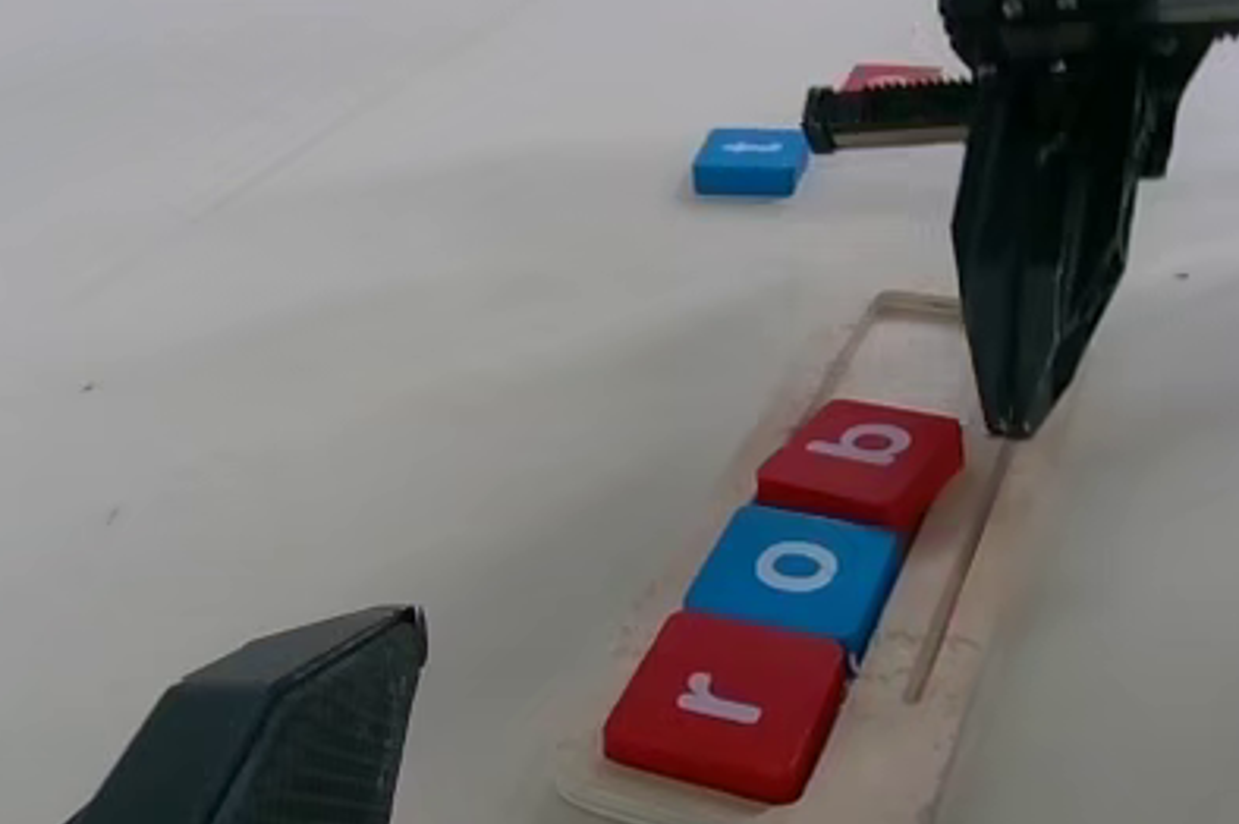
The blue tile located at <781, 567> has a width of 2.9 centimetres.
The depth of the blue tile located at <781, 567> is 19.9 centimetres.
